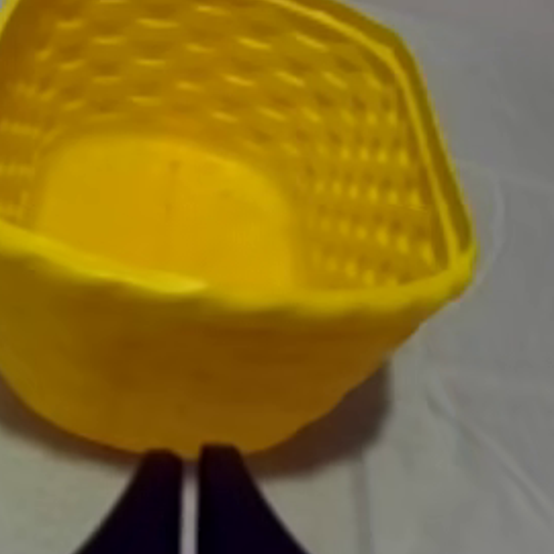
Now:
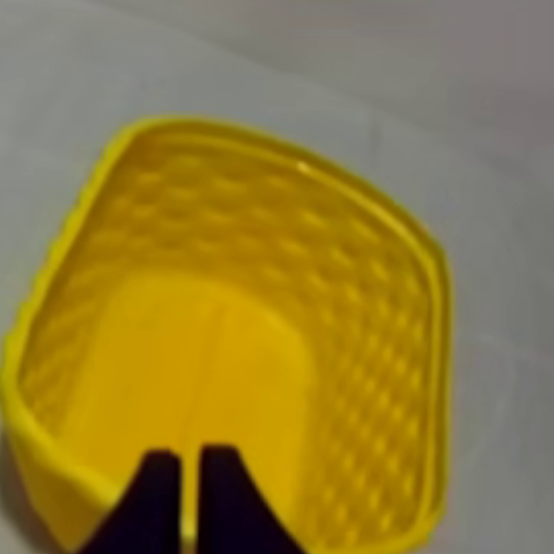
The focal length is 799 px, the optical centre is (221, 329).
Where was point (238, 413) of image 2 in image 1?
[213, 256]
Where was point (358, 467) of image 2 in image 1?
[363, 267]
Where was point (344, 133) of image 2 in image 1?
hidden
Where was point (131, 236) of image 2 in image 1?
[62, 97]
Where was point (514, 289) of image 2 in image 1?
[478, 121]
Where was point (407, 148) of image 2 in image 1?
hidden
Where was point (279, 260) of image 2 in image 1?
[225, 99]
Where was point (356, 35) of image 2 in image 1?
out of view
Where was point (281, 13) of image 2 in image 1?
out of view
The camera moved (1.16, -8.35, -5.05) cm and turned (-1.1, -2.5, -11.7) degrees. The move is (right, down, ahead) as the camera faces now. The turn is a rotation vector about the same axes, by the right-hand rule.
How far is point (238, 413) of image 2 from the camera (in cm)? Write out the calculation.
Same point in image 1: (213, 256)
Lens distortion: small
With the camera's turn undone = (213, 256) rotated by (1.1, 2.5, 11.7) degrees = (264, 244)
Shift in y = 244 - 413 = -169 px
Pixels from centre = 244 - 329 = -85 px
Depth = (focal length * move down - pixels from centre * move ahead) / shift = (799 * (-8.35) - (-85) * (-5.05)) / (-169) = (-6671.65 - 429.25) / (-169) = -7100.9 / (-169) = 42.0 cm
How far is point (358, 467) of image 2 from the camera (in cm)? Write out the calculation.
Same point in image 1: (363, 267)
Lens distortion: small
With the camera's turn undone = (363, 267) rotated by (1.1, 2.5, 11.7) degrees = (411, 285)
Shift in y = 285 - 467 = -182 px
Pixels from centre = 285 - 329 = -44 px
Depth = (focal length * move down - pixels from centre * move ahead) / shift = (799 * (-8.35) - (-44) * (-5.05)) / (-182) = (-6671.65 - 222.2) / (-182) = -6893.85 / (-182) = 37.9 cm
